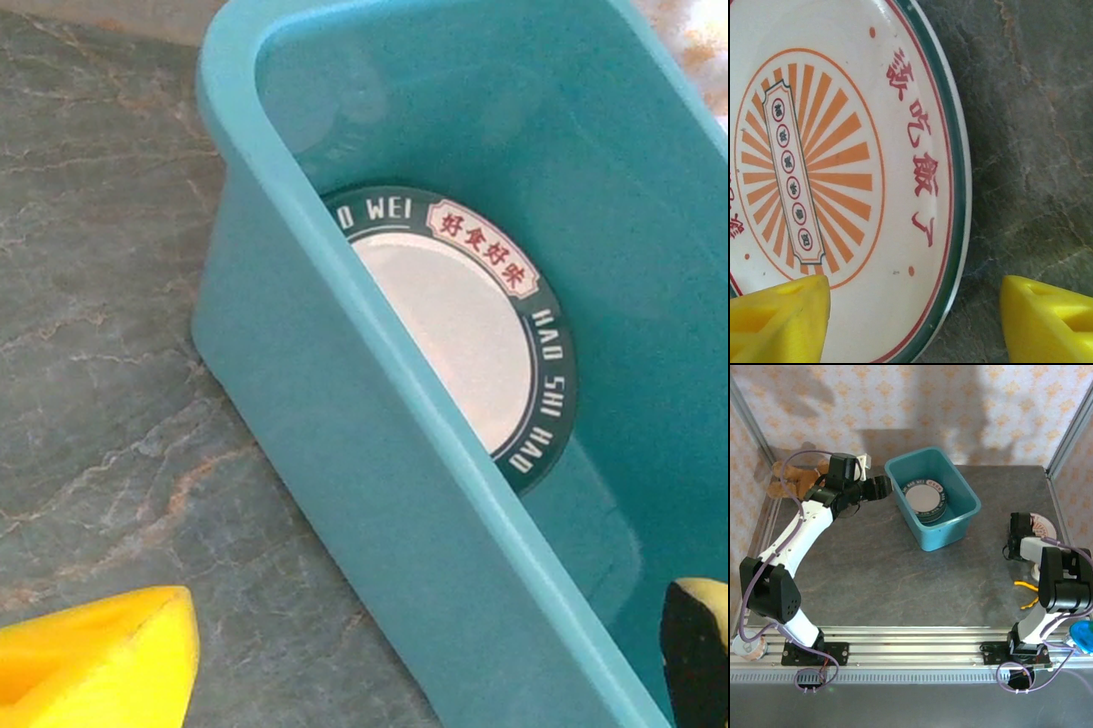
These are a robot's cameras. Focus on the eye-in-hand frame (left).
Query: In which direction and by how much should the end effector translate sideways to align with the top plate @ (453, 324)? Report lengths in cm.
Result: right 1.4
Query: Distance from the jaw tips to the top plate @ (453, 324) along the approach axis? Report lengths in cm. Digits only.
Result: 28.1
